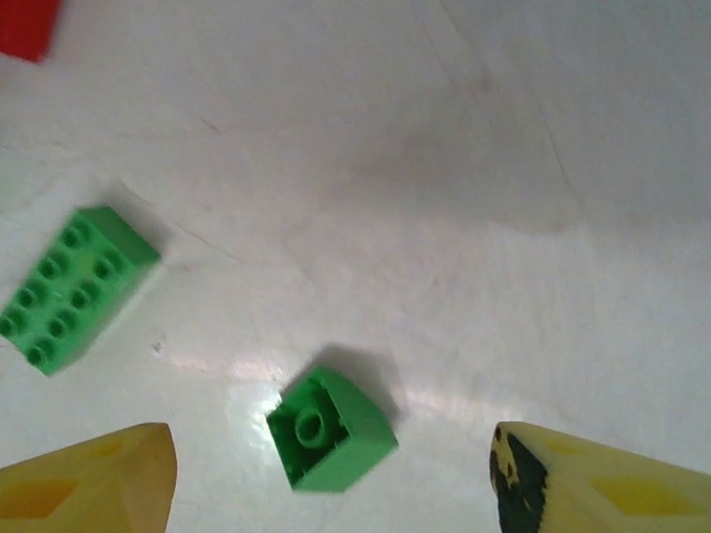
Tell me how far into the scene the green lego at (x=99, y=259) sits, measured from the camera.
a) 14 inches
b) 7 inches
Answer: b) 7 inches
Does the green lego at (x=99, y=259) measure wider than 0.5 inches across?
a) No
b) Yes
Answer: b) Yes
